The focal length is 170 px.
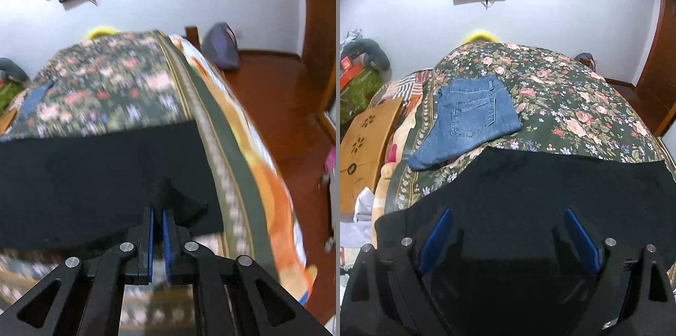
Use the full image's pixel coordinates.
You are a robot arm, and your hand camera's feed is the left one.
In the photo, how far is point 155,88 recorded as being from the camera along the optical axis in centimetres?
30.6

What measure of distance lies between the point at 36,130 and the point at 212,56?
137.7 cm

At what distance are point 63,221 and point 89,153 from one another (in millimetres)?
111

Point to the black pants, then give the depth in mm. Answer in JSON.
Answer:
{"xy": [70, 187], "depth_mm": 197}

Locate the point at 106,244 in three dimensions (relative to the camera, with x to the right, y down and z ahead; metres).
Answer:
(-0.064, 0.082, 0.161)

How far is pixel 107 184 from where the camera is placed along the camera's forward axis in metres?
0.203

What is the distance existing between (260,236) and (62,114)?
42.0 centimetres

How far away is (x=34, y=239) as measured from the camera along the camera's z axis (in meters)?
0.146

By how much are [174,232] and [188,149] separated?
0.154 metres

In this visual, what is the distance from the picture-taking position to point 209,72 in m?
0.420

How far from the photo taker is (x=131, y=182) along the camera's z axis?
0.675 ft

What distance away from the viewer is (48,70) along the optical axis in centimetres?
55.9

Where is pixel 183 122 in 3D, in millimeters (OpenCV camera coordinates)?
(25, -69, 258)

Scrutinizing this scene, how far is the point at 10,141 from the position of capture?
247 millimetres

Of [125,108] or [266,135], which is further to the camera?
[266,135]

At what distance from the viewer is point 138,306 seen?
12.7 centimetres

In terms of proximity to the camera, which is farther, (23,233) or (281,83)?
(281,83)

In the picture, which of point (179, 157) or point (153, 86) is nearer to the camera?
point (179, 157)
